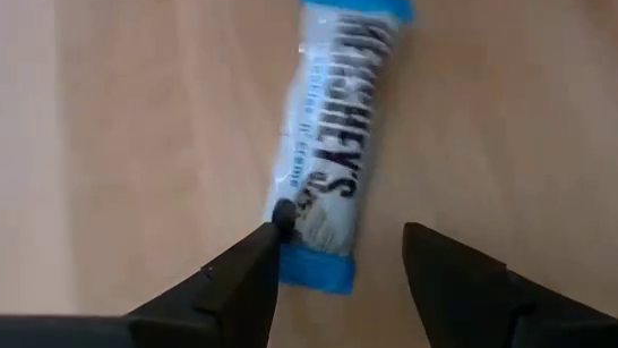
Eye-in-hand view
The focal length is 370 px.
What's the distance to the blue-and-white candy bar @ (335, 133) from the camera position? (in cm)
Roughly 10.6 centimetres

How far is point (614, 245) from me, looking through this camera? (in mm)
Roughly 105 millimetres

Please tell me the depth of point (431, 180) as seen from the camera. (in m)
Roughly 0.114 metres

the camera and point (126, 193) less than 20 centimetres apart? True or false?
True

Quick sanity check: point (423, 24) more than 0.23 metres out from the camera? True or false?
False

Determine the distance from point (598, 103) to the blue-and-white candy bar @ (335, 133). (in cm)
Roughly 8.5 centimetres

